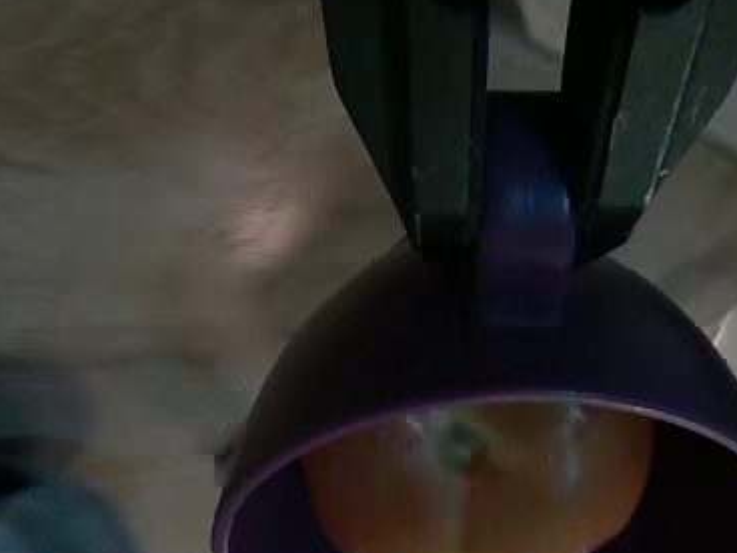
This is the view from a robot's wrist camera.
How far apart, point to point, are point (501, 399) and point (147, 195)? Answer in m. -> About 0.213 m.
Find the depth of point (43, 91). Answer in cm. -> About 22.7 cm.
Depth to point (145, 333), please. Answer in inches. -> About 13.0 in.
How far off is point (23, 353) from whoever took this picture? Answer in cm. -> About 31.4 cm.
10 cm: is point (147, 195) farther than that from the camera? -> Yes.
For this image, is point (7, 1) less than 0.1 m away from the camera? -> No.
